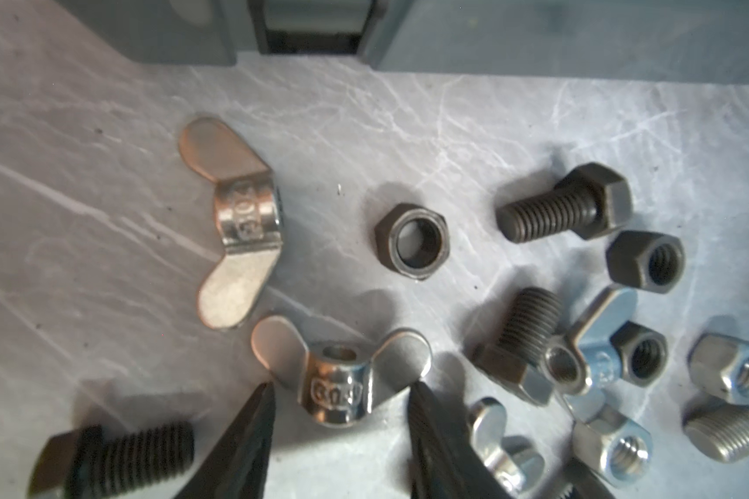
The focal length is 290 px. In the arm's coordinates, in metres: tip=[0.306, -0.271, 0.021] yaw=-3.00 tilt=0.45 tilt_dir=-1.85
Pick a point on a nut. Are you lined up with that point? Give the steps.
Nut: pixel (645, 256)
Where the gripper would land: (339, 401)
Gap right in the picture ~ 0.112 m
Gap up in the picture ~ 0.042 m
Picture right, in the arm's axes = (cos(yaw), sin(yaw)) = (cos(-3.00), sin(-3.00)) = (-0.990, -0.141)
Picture up, in the arm's axes = (-sin(yaw), cos(yaw)) = (0.141, -0.990)
Move = gap right * picture right + gap up * picture up = 0.112 * (-0.990, -0.141) + 0.042 * (0.141, -0.990) = (-0.105, -0.057) m
Target = tip + move = (0.306, -0.271) + (-0.105, -0.057) = (0.201, -0.328) m
Length of the move = sqrt((-0.105)**2 + (-0.057)**2) = 0.119 m
Lined up (within 0.02 m)? 0.119 >= 0.02, so no
